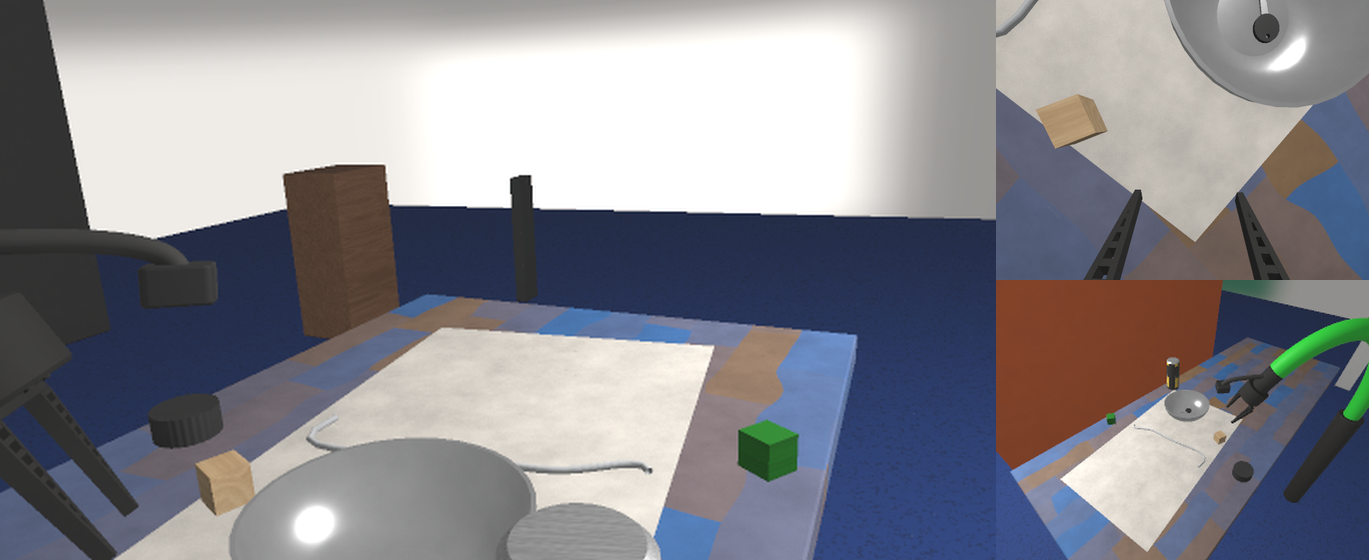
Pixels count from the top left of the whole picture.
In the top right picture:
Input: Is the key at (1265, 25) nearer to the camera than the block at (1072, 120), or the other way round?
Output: block
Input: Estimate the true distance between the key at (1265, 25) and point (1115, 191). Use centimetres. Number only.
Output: 20.1
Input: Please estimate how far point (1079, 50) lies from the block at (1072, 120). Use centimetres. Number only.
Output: 6.6
